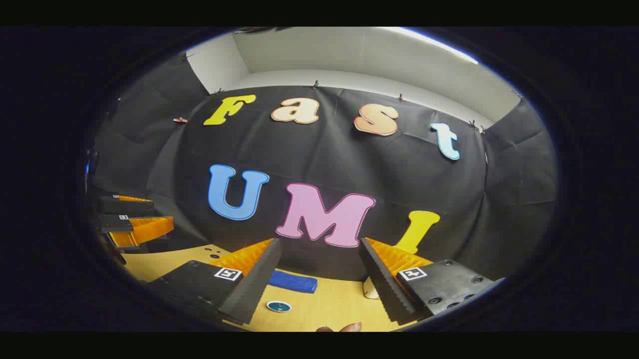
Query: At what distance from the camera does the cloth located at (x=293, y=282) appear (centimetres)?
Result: 65.6 centimetres
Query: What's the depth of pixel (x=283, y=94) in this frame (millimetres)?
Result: 931 millimetres
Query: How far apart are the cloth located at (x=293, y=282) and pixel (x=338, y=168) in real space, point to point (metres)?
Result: 0.701 metres
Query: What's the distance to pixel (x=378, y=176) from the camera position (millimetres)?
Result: 740 millimetres
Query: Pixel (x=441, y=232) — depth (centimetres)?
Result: 60.6 centimetres
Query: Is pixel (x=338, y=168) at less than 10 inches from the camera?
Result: No
